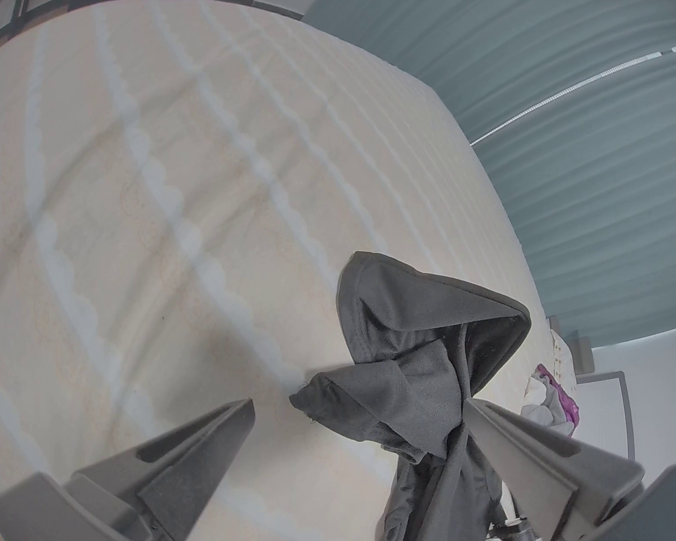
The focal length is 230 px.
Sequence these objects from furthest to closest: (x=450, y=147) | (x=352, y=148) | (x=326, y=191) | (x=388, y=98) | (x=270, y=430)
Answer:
(x=450, y=147) > (x=388, y=98) > (x=352, y=148) > (x=326, y=191) > (x=270, y=430)

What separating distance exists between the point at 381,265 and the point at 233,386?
0.466ft

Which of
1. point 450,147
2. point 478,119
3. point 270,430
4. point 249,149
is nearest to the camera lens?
point 270,430

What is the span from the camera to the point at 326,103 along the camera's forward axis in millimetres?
267

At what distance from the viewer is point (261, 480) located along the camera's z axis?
10.1 centimetres

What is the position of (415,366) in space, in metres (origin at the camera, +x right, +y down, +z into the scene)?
(0.060, 0.074, 0.163)

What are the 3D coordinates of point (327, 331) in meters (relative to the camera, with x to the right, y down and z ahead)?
(-0.008, 0.045, 0.165)

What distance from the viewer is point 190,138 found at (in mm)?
146

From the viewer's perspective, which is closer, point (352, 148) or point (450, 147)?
point (352, 148)

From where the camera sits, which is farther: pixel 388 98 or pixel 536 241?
pixel 536 241

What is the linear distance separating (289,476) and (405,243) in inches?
9.72

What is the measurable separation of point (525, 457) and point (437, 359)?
0.135 meters

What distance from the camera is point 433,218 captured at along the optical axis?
1.099 feet

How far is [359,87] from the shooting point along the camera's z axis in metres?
0.356

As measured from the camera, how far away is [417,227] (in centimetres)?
29.4

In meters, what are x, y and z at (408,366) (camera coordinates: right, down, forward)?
(0.054, 0.074, 0.162)

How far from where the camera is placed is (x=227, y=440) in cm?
6.6

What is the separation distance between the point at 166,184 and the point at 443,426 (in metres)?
0.254

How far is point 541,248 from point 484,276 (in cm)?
122.7

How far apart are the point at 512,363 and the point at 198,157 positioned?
614 millimetres

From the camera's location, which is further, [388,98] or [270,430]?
[388,98]

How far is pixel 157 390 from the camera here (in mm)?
92

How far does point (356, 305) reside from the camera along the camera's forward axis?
181 mm
